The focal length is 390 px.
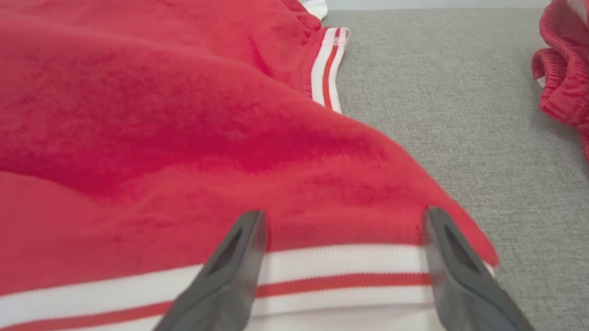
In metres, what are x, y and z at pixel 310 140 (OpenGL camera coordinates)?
(0.006, 0.009, -0.144)

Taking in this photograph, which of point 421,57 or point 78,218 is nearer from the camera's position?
point 78,218

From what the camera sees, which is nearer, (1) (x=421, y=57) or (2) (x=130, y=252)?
(2) (x=130, y=252)

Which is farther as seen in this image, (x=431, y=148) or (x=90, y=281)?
(x=431, y=148)

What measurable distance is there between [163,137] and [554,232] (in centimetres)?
15.2

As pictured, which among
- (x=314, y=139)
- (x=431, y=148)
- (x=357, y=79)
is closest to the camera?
(x=314, y=139)

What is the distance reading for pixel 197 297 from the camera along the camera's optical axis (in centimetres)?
8.1

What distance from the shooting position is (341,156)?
137mm

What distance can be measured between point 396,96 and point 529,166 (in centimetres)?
7.9

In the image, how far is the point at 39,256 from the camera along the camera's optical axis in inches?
5.10

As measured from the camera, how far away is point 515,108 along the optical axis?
197 millimetres

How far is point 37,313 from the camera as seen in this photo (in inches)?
4.62

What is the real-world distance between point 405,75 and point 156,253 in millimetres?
169

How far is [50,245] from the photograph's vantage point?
5.17 inches

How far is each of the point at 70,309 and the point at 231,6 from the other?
19.2 cm

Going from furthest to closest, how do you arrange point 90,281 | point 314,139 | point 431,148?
point 431,148 → point 314,139 → point 90,281

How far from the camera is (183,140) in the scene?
0.154m

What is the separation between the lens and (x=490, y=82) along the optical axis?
0.722 feet

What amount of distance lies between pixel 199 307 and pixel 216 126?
8.5 cm

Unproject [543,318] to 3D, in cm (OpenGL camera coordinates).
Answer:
(8.0, -4.9, -11.1)

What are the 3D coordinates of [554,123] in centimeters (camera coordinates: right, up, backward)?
(13.3, 2.3, -18.5)

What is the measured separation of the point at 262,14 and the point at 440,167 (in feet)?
0.498

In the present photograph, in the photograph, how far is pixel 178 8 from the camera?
0.240 m
